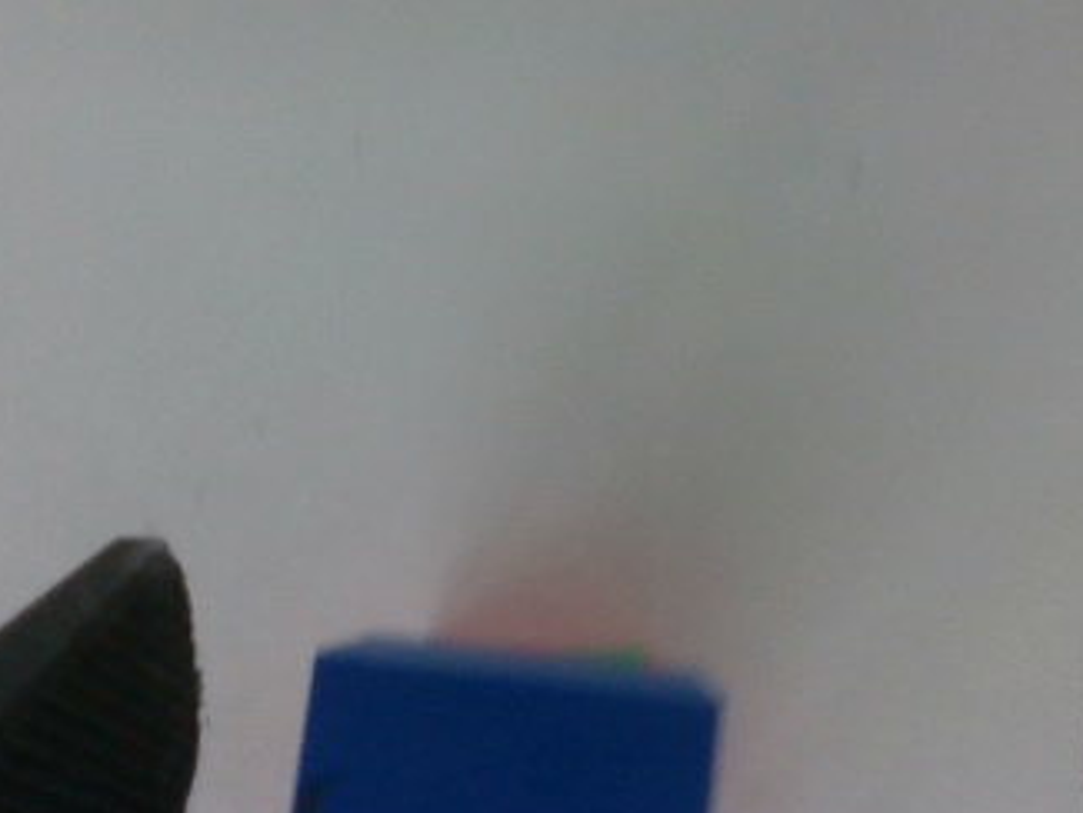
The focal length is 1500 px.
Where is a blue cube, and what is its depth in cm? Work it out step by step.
Pixel: (508, 741)
Edges: (301, 744), (718, 744)
Size in the image = 718 - 301 = 417 px
Actual size ≈ 5.7 cm
Depth = focal length · actual size / size in the image = 1500 · 5.7 / 417 = 20.5 cm
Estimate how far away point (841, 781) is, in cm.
31.2
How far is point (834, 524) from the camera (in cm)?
32.5
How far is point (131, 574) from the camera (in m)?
0.109
